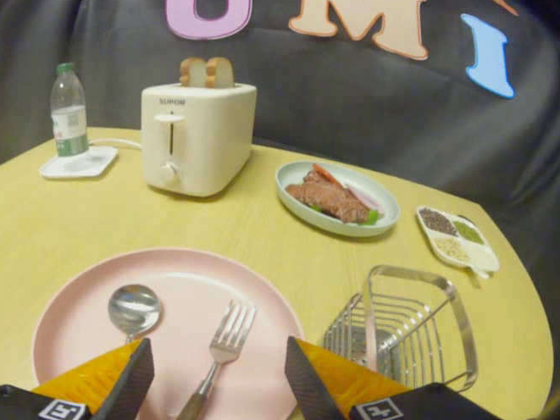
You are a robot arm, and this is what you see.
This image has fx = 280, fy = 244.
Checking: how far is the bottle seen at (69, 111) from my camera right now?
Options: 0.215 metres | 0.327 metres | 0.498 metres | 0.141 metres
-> 0.327 metres
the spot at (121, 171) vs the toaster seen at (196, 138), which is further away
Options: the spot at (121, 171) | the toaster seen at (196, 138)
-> the spot at (121, 171)
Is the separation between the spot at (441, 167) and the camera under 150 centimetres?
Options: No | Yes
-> Yes
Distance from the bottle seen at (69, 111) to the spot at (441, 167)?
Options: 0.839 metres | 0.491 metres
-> 0.839 metres
